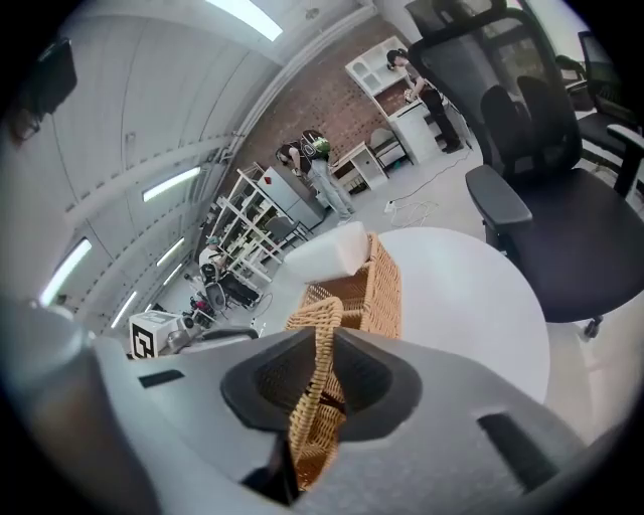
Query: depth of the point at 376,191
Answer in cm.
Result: 226.8 cm.
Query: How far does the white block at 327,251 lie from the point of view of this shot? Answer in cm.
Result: 17.9 cm.
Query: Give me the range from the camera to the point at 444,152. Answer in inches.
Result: 62.7 in.
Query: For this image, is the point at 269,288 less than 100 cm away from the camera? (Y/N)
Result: N.
